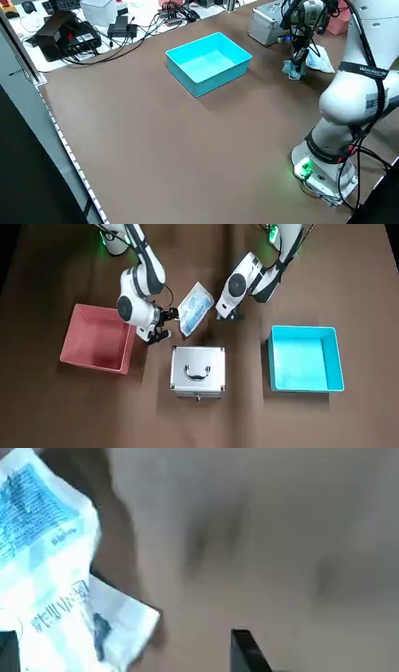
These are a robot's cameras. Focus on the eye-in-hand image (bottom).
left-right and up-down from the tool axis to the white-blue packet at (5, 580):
left by 78 millimeters, up by 1 millimeter
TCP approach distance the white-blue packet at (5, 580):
67 millimeters
